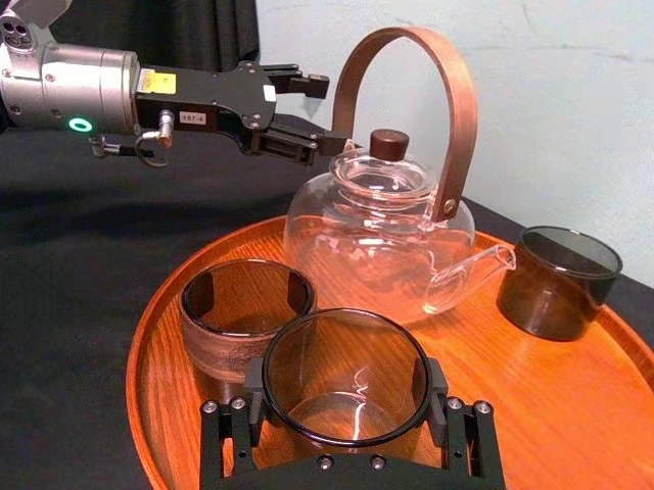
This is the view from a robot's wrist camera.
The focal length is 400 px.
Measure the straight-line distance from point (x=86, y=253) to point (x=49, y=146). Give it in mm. 336 millimetres.
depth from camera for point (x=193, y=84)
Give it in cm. 29.7 centimetres.
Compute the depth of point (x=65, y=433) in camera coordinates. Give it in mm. 206 millimetres.
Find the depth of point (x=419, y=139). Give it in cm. 57.8 centimetres.
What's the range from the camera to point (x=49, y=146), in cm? 57.4 centimetres.
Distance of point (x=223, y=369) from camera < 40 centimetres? Yes.
